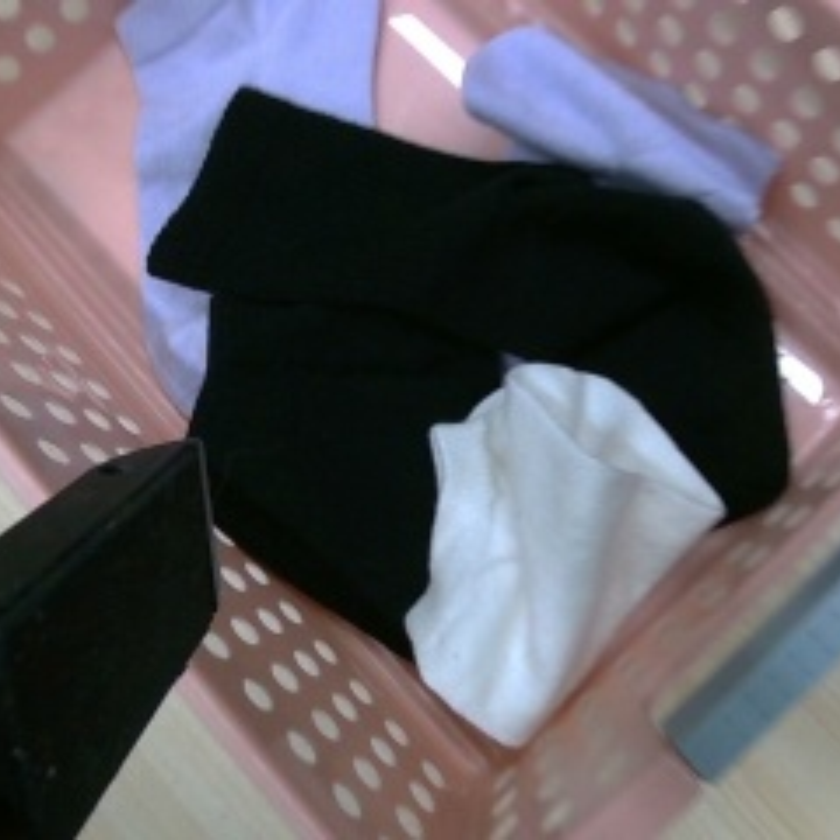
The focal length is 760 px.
The picture puts the white cloth located at (579, 502) at a depth of nineteen centimetres.
Measured across, the white cloth located at (579, 502) comes to nine centimetres.
From where the picture was taken, the black cloth located at (393, 260) is about twenty-two centimetres away.
